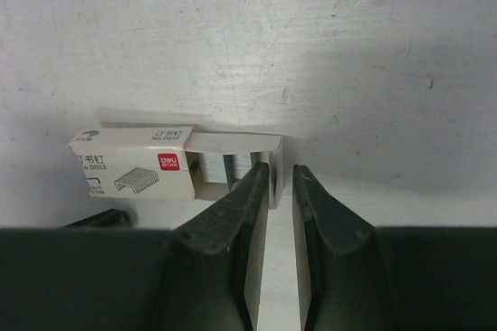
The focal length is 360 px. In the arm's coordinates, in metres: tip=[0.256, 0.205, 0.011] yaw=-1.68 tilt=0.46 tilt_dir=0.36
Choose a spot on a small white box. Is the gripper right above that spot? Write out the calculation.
Small white box: pixel (148, 162)
Going straight down, the gripper lands at: (282, 167)
Gap right in the picture: about -0.054 m
Gap up in the picture: about 0.003 m
Picture right, in the arm's axes = (cos(yaw), sin(yaw)) = (cos(-1.68), sin(-1.68)) = (-0.109, -0.994)
Picture up, in the arm's axes = (-sin(yaw), cos(yaw)) = (0.994, -0.109)
Move = gap right * picture right + gap up * picture up = -0.054 * (-0.109, -0.994) + 0.003 * (0.994, -0.109) = (0.009, 0.053) m
Target = tip + move = (0.256, 0.205) + (0.009, 0.053) = (0.265, 0.258) m
Length of the move = sqrt(0.009^2 + 0.053^2) = 0.054 m
Lined up (within 0.02 m)? 0.054 >= 0.02, so no
